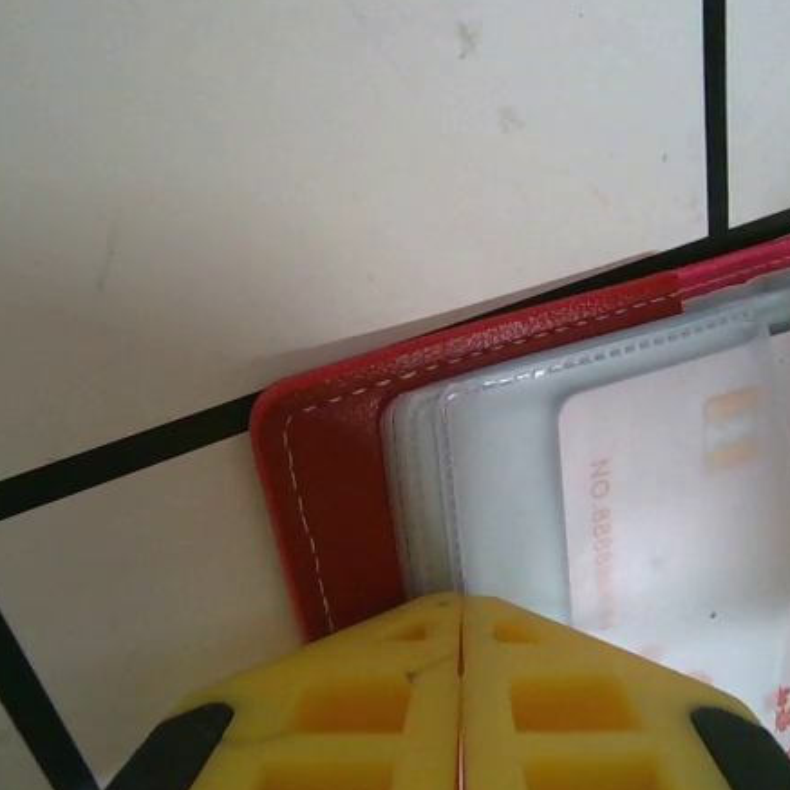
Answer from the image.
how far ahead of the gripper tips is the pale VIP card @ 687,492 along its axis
1.3 cm
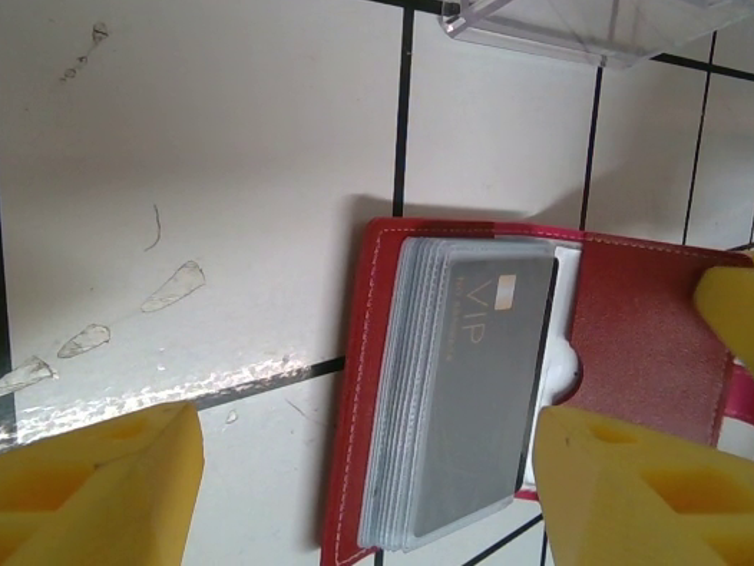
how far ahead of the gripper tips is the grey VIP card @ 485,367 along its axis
6.9 cm
